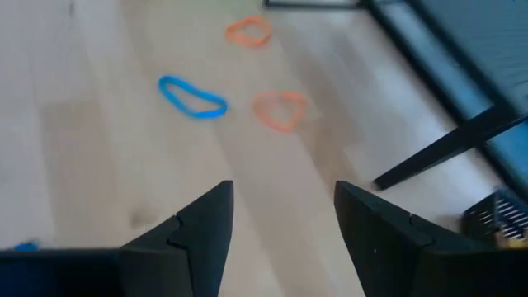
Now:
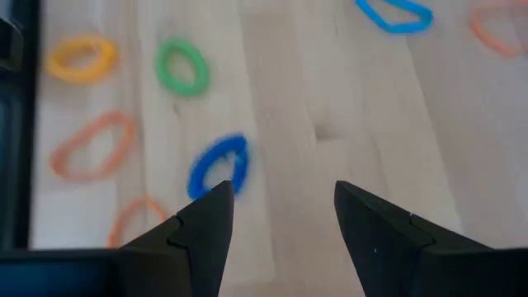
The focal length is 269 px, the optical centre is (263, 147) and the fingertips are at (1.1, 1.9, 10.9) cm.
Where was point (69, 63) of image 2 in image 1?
out of view
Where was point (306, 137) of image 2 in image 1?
[119, 225]
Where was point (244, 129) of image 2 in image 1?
[37, 228]
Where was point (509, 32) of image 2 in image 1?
[282, 114]
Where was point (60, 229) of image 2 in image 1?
out of view
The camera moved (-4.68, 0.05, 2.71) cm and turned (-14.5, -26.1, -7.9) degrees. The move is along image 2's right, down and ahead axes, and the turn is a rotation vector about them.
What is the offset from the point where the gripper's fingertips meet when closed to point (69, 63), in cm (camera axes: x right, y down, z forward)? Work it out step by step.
Match in image 1: out of view, so can't triangulate
Estimated depth ≈ 24.0 cm
Right of the camera = (x - centre x) × depth / focal length = (69 - 263) × 24.0 / 269 = -17.3 cm
Down from the camera = (y - centre y) × depth / focal length = (63 - 147) × 24.0 / 269 = -7.5 cm
Offset = (right, down, depth) - fingertips = (-17.3, -7.5, 24.0) - (1.1, 1.9, 10.9) = (-18.4, -9.4, 13.1) cm
Between the fingers? no
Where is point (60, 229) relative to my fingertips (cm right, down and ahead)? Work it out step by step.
Match in image 1: out of view, so can't triangulate
Estimated depth ≈ 20.9 cm
Right of the camera ≈ -15.9 cm
Down from the camera ≈ 6.5 cm
Offset = (right, down, depth) - fingertips = (-15.9, 6.5, 20.9) - (1.1, 1.9, 10.9) = (-17.0, 4.6, 10.0) cm
Between the fingers? no
